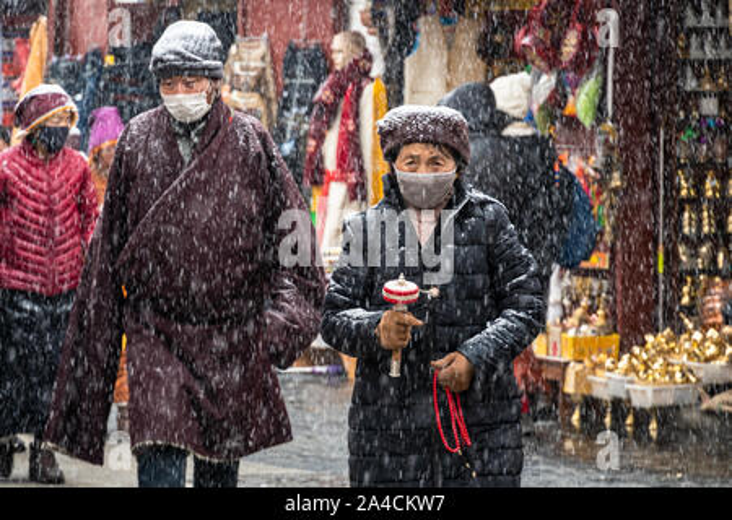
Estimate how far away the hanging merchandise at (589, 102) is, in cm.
1055.5
